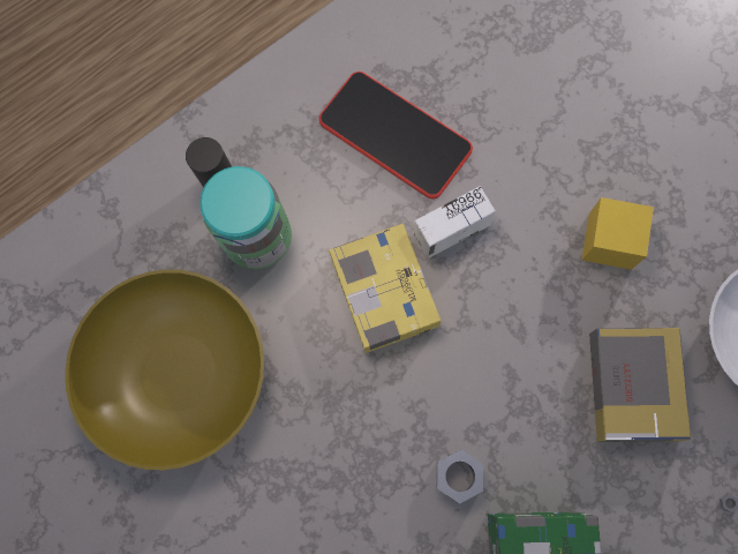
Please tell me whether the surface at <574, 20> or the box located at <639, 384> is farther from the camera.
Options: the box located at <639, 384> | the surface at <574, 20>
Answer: the surface at <574, 20>
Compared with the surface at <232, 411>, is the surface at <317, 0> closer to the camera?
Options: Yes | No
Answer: No
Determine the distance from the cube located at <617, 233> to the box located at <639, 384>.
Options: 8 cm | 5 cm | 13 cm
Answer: 13 cm
